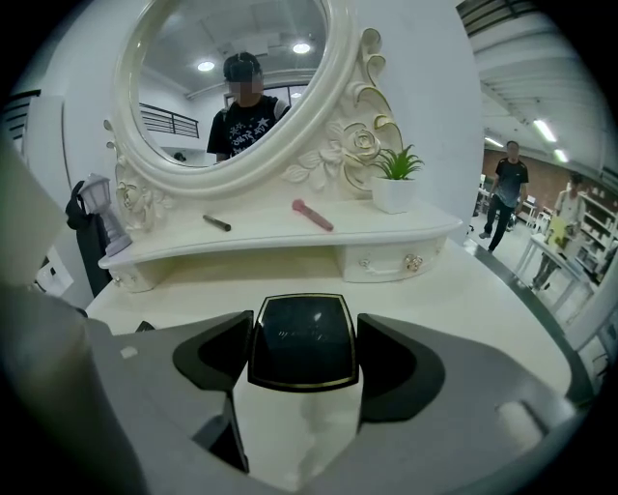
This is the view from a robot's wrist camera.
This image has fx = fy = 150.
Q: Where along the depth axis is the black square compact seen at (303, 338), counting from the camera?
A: 3.7 inches or so.
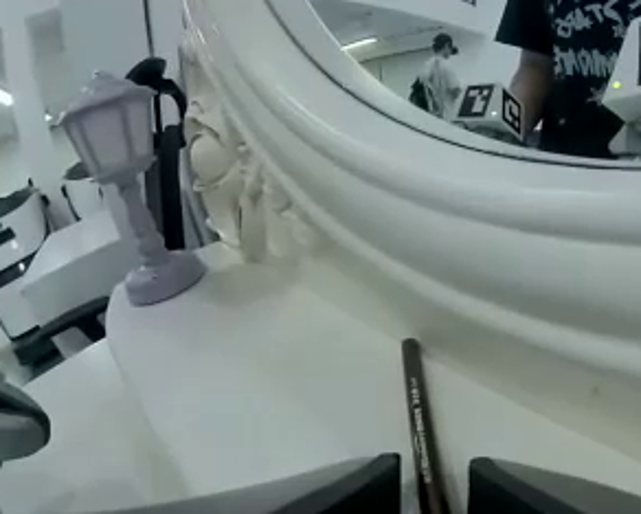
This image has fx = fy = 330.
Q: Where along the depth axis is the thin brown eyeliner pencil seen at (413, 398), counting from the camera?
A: 5.0 inches or so.
